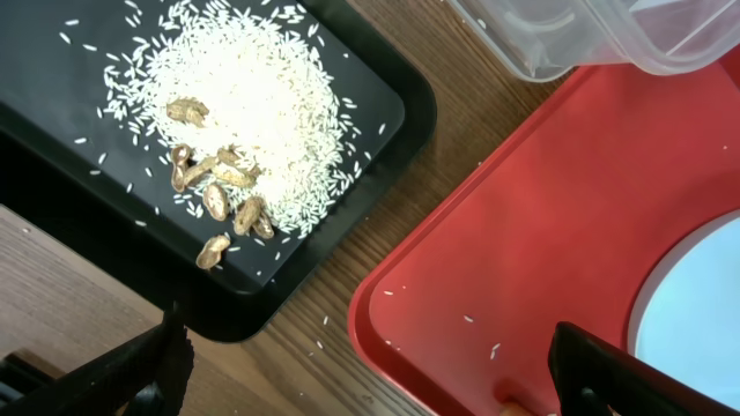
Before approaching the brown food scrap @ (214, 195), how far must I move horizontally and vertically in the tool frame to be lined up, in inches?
Left: 3.7 inches; down: 0.8 inches.
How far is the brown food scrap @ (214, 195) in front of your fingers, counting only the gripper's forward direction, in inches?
5.3 inches.
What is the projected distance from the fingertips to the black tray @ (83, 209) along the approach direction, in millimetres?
125 millimetres.
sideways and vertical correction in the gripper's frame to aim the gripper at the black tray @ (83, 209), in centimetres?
Left: 16.9 centimetres; down: 2.5 centimetres.
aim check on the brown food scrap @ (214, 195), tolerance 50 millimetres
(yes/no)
No.
